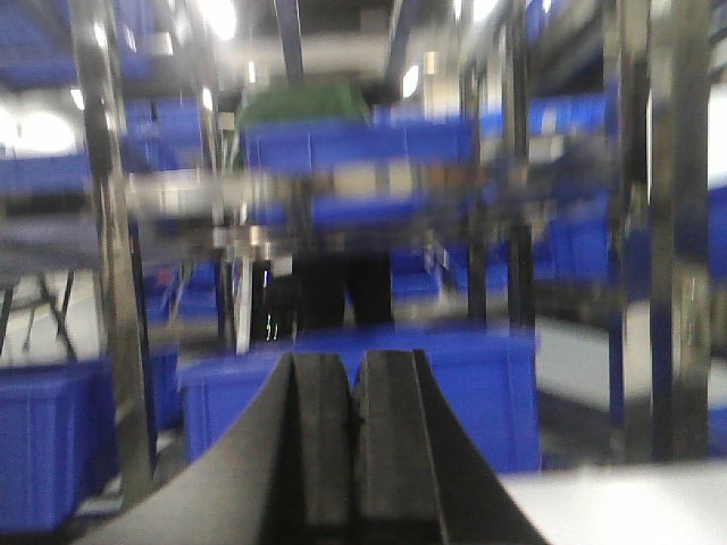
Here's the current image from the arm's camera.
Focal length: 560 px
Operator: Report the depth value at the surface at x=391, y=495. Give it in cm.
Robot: Approximately 7.5 cm.
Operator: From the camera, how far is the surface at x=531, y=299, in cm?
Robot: Around 133.0 cm.
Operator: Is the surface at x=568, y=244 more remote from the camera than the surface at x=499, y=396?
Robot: yes
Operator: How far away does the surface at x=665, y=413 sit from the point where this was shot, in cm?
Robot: Around 76.0 cm.
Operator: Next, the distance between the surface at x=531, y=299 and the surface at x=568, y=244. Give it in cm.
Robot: The distance is about 15.3 cm.
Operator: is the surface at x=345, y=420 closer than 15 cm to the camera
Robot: yes
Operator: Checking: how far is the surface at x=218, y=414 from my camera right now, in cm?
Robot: Roughly 69.3 cm from the viewpoint.
